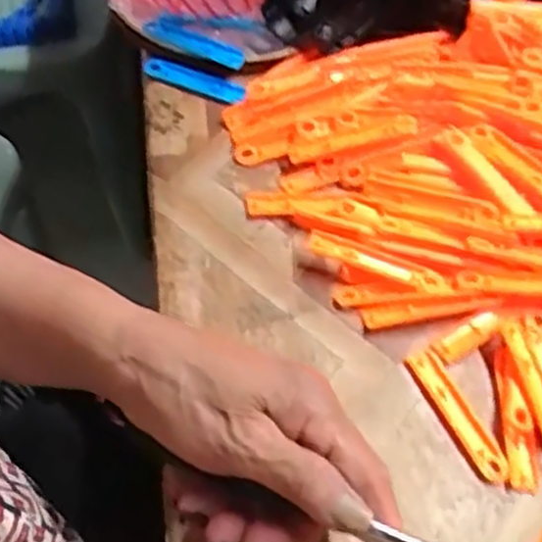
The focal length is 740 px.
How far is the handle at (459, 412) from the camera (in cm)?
38.7
